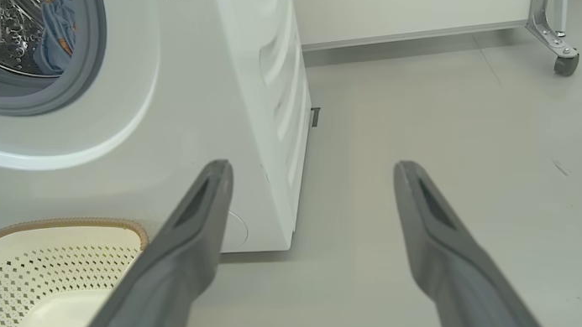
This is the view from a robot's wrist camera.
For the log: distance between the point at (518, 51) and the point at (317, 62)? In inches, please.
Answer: Estimated: 21.1 in.
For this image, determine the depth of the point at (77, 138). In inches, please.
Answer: 21.7 in from the camera.
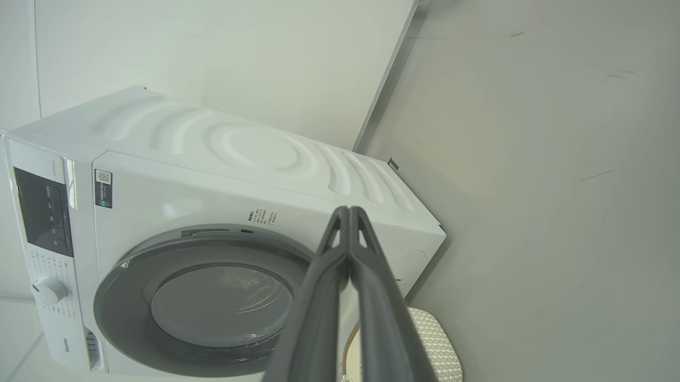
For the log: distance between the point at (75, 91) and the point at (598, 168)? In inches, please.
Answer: Estimated: 54.5 in.
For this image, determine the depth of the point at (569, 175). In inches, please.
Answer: 16.9 in from the camera.
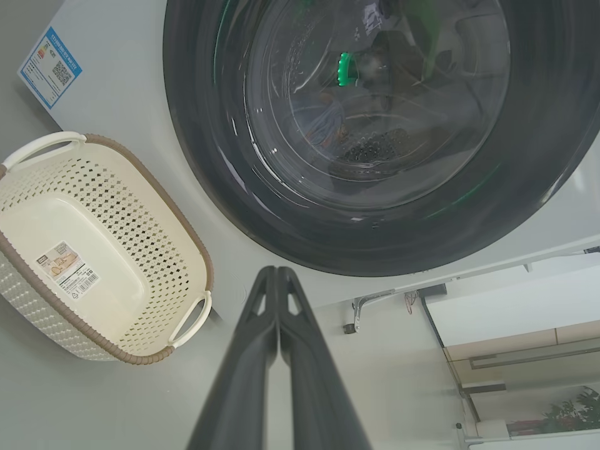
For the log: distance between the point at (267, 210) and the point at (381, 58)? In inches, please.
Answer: Estimated: 9.5 in.
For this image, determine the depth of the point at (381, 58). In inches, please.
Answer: 15.4 in from the camera.
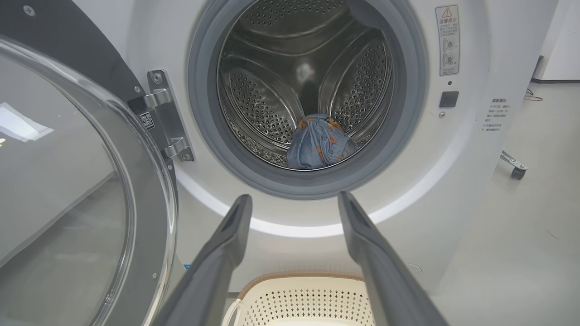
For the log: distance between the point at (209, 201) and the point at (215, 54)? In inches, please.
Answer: Estimated: 9.4 in.
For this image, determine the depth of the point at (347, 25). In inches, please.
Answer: 21.2 in from the camera.
